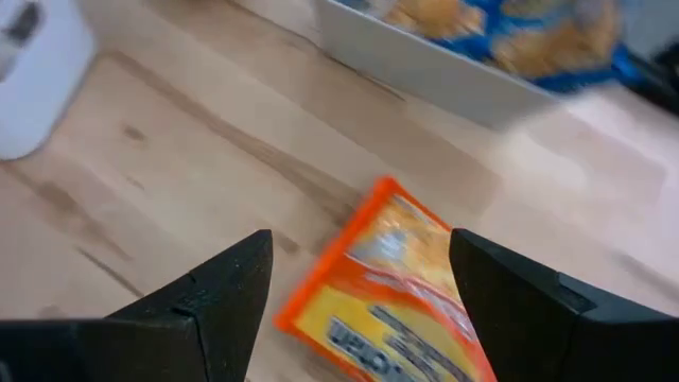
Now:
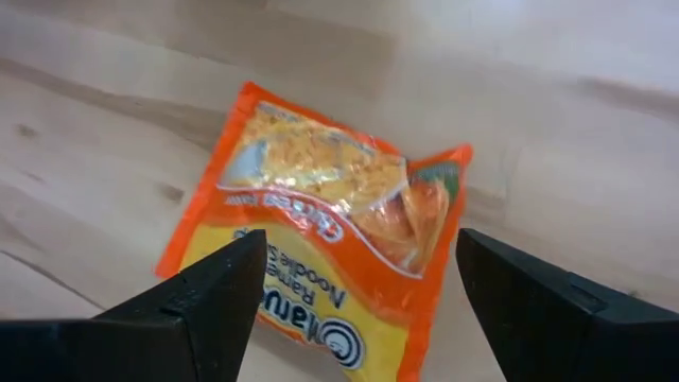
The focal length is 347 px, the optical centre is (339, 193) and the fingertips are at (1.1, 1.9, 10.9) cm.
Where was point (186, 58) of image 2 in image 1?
[322, 127]
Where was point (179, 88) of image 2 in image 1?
[312, 150]
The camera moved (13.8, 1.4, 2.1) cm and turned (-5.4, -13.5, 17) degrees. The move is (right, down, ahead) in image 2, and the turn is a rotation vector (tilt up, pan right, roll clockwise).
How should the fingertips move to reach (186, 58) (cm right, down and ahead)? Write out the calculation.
In image 1: (322, 127)
Lens distortion: small
Corrected for the turn = (322, 127) rotated by (5.4, 13.5, -17) degrees = (380, 88)
Shift in x = 380 - 186 = 194 px
Pixels from centre = 380 - 339 = 41 px
Depth = (focal length × move right - pixels from centre × move ahead) / shift = (347 × 13.8 - 41 × 2.1) / 194 = (4788.6 - 86.1) / 194 = 4702.5 / 194 = 24.2 cm
Right of the camera ≈ -10.8 cm
Down from the camera ≈ -9.5 cm
From the fingertips = (right, down, depth) - fingertips = (-10.8, -9.5, 24.2) - (1.1, 1.9, 10.9) = (-11.9, -11.4, 13.3) cm
Between the fingers? no
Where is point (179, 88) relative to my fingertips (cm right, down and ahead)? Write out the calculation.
In image 1: (312, 150)
Lens distortion: small
Corrected for the turn = (312, 150) rotated by (5.4, 13.5, -17) degrees = (377, 114)
Shift in x = 377 - 179 = 198 px
Pixels from centre = 377 - 339 = 38 px
Depth = (focal length × move right - pixels from centre × move ahead) / shift = (347 × 13.8 - 38 × 2.1) / 198 = (4788.6 - 79.8) / 198 = 4708.8 / 198 = 23.8 cm
Right of the camera = (x - centre x) × depth / focal length = (179 - 339) × 23.8 / 347 = -11.0 cm
Down from the camera = (y - centre y) × depth / focal length = (88 - 193) × 23.8 / 347 = -7.2 cm
From the fingertips = (right, down, depth) - fingertips = (-11.0, -7.2, 23.8) - (1.1, 1.9, 10.9) = (-12.1, -9.1, 12.9) cm
Between the fingers? no
